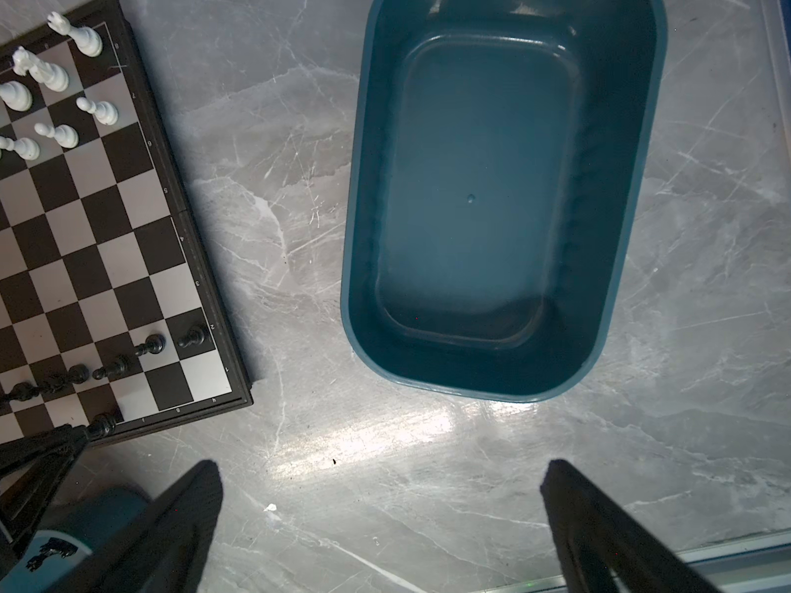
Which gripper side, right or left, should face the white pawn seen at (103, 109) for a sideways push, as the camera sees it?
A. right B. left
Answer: B.
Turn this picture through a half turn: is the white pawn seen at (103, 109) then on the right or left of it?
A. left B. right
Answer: B.
